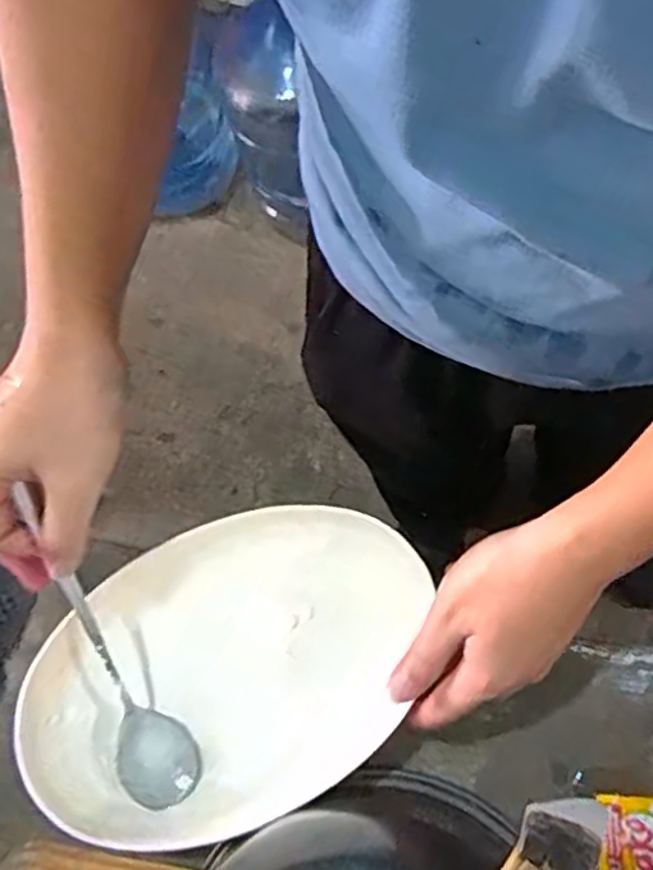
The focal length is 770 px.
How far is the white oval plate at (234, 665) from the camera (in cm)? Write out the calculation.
Edge pixels: (22, 784), (427, 570)
True size across the view: about 26.1 cm
Apparent size = sqrt((427 - 22)^2 + (784 - 570)^2) = 458 px
Distance = focal length * true size / apparent size = 770 * 26.1 / 458 = 43.9 cm
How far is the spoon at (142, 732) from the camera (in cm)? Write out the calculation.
Edge pixels: (27, 484), (149, 809)
True size across the view: about 18.8 cm
Apparent size = sqrt((149 - 27)^2 + (809 - 484)^2) = 347 px
Distance = focal length * true size / apparent size = 770 * 18.8 / 347 = 41.7 cm
